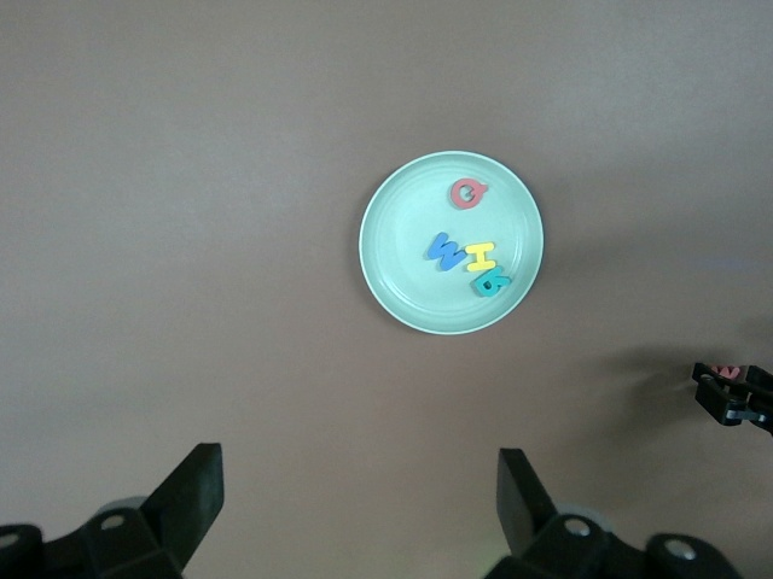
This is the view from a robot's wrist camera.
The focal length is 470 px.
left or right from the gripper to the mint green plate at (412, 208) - Right
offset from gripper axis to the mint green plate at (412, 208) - Right 3.4 cm and up 12.6 cm
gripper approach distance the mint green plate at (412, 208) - 36.5 cm
